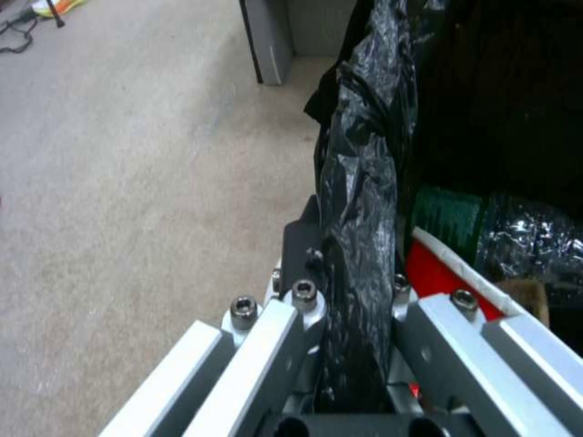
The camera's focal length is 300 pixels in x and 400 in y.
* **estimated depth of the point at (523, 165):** 226 millimetres
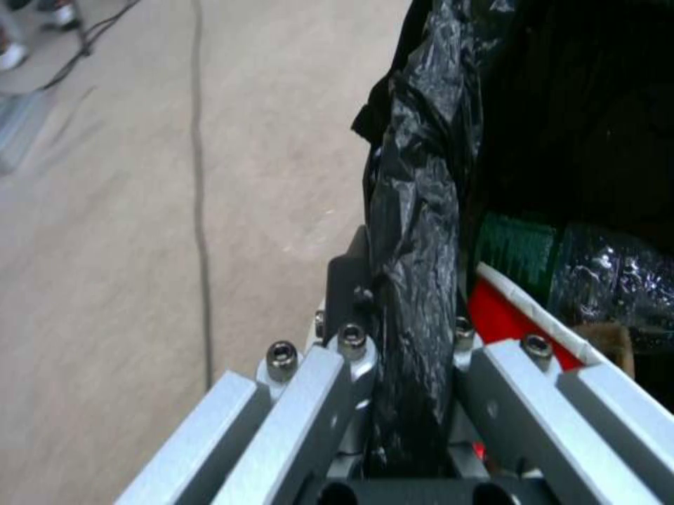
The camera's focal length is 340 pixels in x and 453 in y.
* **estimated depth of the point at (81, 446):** 507 millimetres
